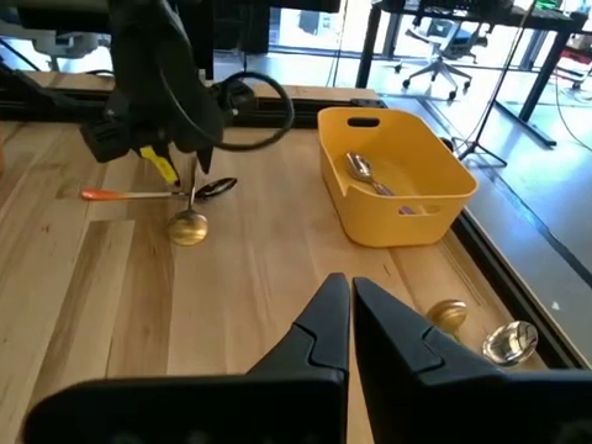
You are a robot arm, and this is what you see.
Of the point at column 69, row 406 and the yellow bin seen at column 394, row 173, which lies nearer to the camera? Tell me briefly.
Going with the point at column 69, row 406.
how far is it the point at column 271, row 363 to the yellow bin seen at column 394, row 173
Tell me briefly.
approx 52.0 centimetres
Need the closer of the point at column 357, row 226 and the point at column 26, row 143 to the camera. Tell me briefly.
It looks like the point at column 357, row 226 is nearer.
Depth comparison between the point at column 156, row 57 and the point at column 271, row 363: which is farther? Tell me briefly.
The point at column 156, row 57 is farther.
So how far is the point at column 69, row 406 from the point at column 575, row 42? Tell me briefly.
My estimate is 457.8 centimetres.
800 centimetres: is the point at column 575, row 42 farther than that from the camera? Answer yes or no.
no
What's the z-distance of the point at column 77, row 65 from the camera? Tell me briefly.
The point at column 77, row 65 sits about 193.1 centimetres away.
